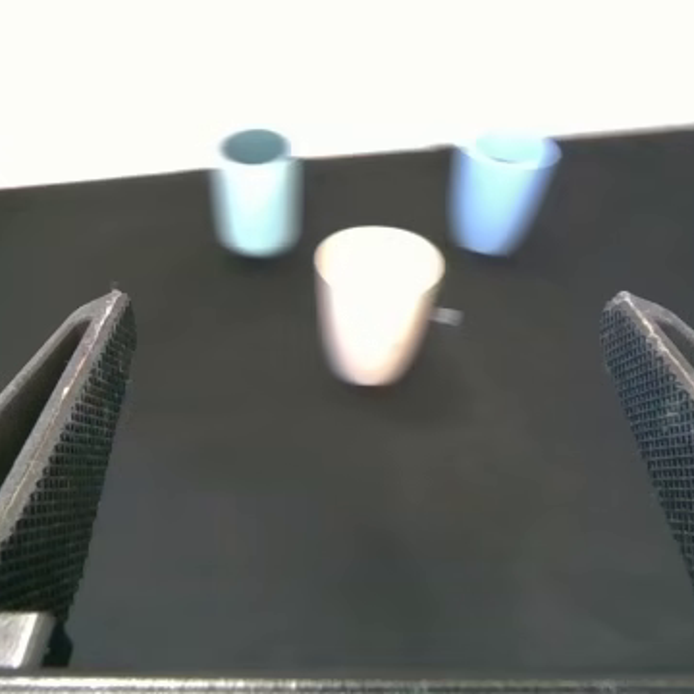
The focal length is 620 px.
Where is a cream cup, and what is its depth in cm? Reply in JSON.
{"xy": [378, 305], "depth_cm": 41.3}
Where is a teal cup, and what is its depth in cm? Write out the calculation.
Pixel: (259, 189)
Endpoints: (257, 130), (257, 257)
Apparent size = 257 − 130 = 127 px
True size ≈ 11.6 cm
Depth = focal length × true size / apparent size = 620 × 11.6 / 127 = 56.6 cm
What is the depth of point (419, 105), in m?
0.73
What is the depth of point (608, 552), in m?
0.39
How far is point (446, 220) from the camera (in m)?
0.64
